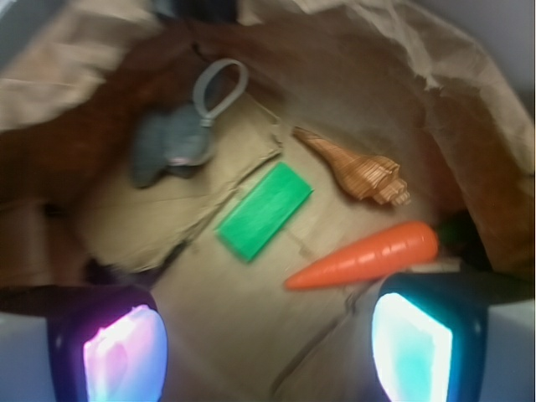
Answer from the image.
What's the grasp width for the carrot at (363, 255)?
2.3 centimeters
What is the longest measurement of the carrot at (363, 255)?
9.9 centimeters
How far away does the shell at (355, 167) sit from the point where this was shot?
16.7 centimeters
